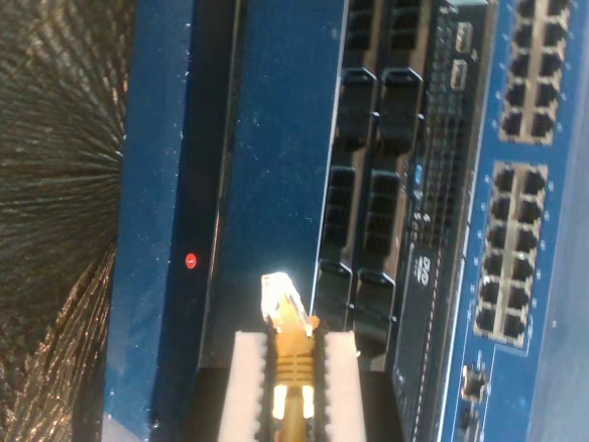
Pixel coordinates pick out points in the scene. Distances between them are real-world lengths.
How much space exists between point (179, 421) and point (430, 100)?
0.981ft

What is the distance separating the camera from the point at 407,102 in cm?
33.0

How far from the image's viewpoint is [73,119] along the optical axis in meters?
0.336

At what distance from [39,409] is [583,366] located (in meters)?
0.316

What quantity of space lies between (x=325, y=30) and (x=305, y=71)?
2.7 cm

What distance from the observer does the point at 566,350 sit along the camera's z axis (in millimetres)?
334

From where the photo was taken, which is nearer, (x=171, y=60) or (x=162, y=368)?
(x=171, y=60)

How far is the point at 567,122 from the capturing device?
291 mm

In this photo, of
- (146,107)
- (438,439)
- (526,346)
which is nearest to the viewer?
(526,346)

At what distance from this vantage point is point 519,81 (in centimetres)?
30.3

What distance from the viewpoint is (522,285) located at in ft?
0.999

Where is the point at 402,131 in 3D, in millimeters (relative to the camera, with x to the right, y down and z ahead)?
(59, -48, 331)

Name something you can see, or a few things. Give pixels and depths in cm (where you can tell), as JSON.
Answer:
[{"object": "blue switch rack", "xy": [274, 126], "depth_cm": 40.4}, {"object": "cable", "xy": [291, 379]}]

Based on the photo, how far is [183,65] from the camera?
1.446 ft

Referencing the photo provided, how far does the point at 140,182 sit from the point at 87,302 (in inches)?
3.96

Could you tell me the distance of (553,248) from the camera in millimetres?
295

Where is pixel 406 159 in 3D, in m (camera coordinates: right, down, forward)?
(0.060, -0.033, 0.328)

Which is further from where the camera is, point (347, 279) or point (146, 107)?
point (146, 107)
